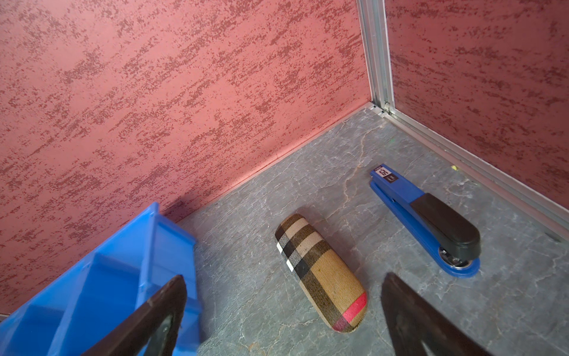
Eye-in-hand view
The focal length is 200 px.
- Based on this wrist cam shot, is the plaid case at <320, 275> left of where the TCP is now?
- no
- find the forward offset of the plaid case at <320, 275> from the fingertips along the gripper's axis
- Around 0.105 meters forward.
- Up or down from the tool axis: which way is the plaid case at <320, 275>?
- Go down.
